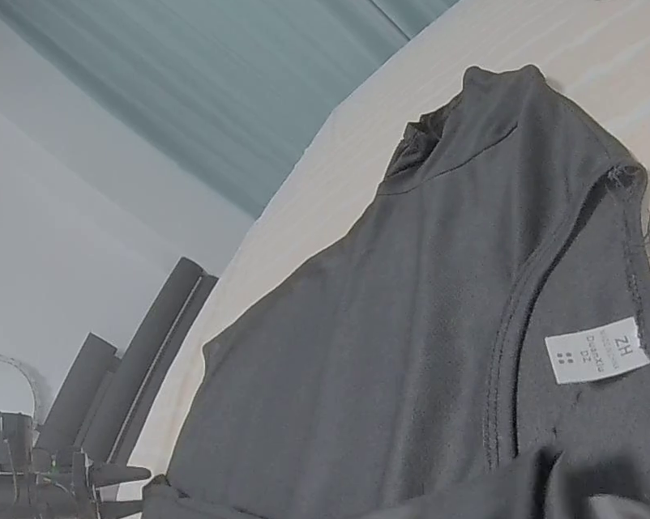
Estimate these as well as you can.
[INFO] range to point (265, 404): 34.6 centimetres
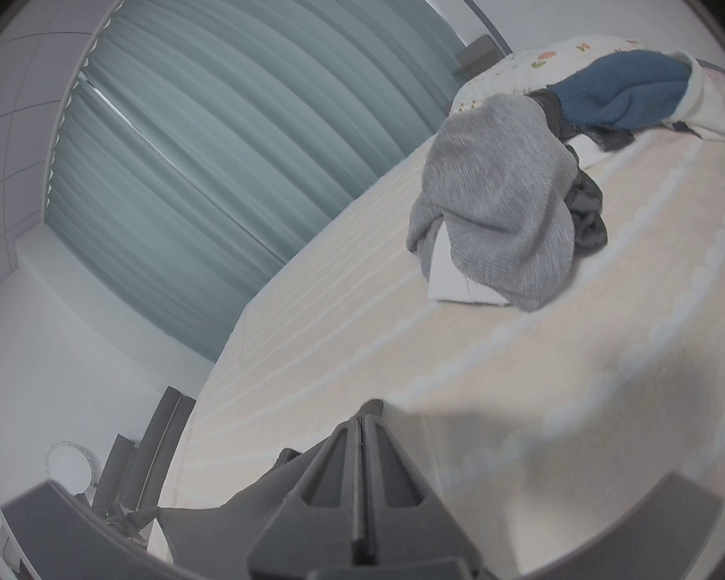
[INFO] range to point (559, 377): 10.9 centimetres
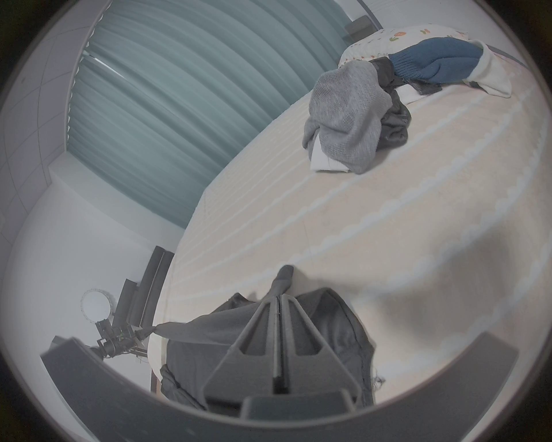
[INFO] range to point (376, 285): 12.5 centimetres
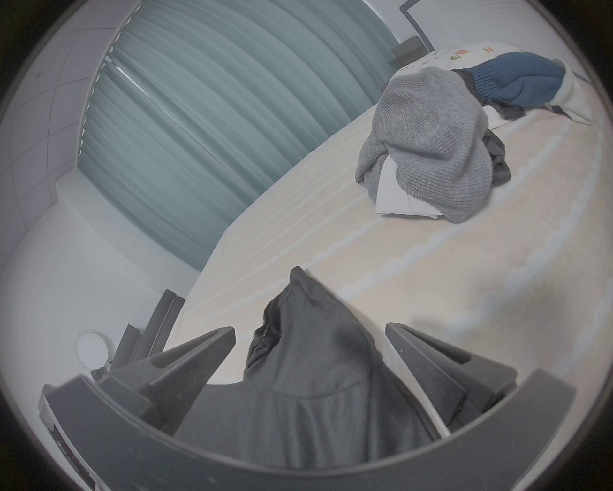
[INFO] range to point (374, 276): 16.6 centimetres
